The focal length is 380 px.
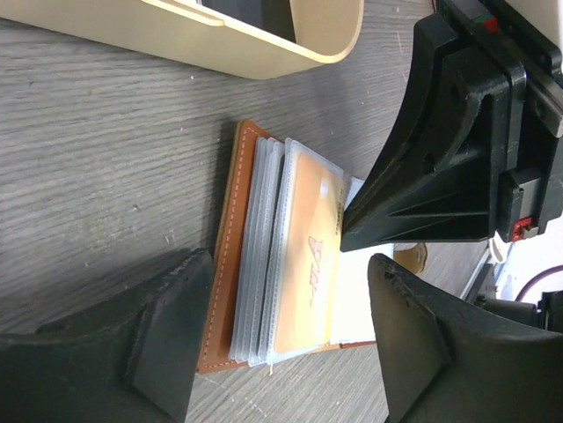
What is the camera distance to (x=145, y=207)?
13.4 centimetres

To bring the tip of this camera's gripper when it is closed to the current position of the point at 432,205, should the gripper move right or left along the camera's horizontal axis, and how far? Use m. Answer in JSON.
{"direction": "right", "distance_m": 0.070}

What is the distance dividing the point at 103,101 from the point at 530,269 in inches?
30.65

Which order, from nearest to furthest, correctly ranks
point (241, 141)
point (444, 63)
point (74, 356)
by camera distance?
point (74, 356) < point (444, 63) < point (241, 141)

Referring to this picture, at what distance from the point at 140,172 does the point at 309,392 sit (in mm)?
148

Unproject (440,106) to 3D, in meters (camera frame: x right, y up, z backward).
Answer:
(0.060, 0.040, -0.141)

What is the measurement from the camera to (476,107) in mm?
122

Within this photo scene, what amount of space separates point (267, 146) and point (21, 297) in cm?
10.1

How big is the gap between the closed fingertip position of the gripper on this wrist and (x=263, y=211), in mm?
23

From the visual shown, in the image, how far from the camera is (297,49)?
129 millimetres

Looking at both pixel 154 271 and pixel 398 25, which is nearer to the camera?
pixel 154 271

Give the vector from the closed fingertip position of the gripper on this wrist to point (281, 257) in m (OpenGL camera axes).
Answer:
(-0.002, -0.001, -0.010)

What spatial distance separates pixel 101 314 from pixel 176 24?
0.077m

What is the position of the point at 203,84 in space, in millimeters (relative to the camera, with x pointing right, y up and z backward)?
(-31, 51, -153)

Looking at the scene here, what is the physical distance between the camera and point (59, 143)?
0.113m

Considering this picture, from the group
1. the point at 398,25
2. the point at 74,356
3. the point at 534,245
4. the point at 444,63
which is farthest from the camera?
the point at 534,245

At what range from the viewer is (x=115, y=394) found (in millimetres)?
72

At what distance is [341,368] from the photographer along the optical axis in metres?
0.231

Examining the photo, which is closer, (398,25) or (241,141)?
(241,141)

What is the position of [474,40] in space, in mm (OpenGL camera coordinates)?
(67, 59, -128)

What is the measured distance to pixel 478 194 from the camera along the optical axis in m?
0.172

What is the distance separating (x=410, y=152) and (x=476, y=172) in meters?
0.029

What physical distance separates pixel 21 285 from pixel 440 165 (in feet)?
0.479

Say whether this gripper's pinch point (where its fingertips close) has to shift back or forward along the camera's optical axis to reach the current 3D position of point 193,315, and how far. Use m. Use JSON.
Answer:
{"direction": "back", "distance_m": 0.024}

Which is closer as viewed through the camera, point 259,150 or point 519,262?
point 259,150

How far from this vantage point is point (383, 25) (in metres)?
0.278

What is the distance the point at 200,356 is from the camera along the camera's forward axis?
146 mm
